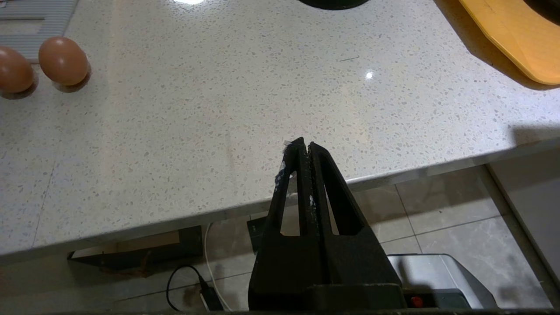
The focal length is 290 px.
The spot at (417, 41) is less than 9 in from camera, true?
no
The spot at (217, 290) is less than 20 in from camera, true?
no
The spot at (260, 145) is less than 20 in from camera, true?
yes
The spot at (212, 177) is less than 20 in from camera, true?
yes
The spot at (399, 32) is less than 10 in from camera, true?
no
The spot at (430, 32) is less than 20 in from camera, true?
yes
